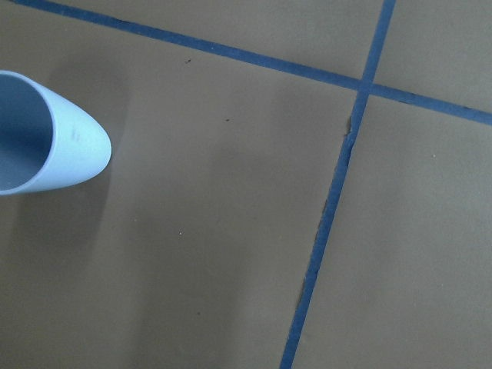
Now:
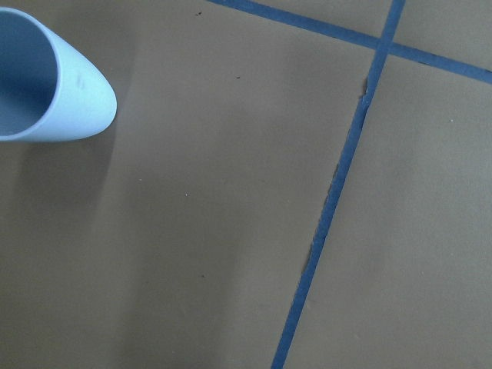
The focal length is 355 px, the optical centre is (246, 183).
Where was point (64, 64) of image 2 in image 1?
[60, 120]
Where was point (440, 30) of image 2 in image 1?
[418, 70]
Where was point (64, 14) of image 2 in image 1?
[60, 65]
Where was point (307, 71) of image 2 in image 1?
[294, 112]
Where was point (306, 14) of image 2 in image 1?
[290, 59]
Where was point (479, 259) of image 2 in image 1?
[468, 289]
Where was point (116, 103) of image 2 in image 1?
[110, 147]
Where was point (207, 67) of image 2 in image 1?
[198, 111]
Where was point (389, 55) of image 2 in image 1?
[370, 96]
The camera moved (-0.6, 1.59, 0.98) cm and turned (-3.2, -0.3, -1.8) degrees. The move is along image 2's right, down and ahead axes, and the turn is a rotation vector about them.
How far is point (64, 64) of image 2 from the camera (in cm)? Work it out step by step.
In image 1: (60, 120)
Lens distortion: small
Without the rotation = (60, 120) rotated by (3.2, 0.3, 1.8) degrees = (63, 94)
Parallax in y = 94 - 64 = 30 px
Pixels from centre = 94 - 183 = -89 px
Depth = (focal length * move down - pixels from centre * move ahead) / parallax = (355 * 1.59 - (-89) * 0.98) / 30 = (564.45 - (-87.22)) / 30 = 651.67 / 30 = 21.7 cm
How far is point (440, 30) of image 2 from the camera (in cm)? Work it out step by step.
In image 1: (418, 70)
Lens distortion: small
Without the rotation = (418, 70) rotated by (3.2, 0.3, 1.8) degrees = (428, 53)
Parallax in y = 53 - 30 = 23 px
Pixels from centre = 53 - 183 = -130 px
Depth = (focal length * move down - pixels from centre * move ahead) / parallax = (355 * 1.59 - (-130) * 0.98) / 23 = (564.45 - (-127.4)) / 23 = 691.85 / 23 = 30.1 cm
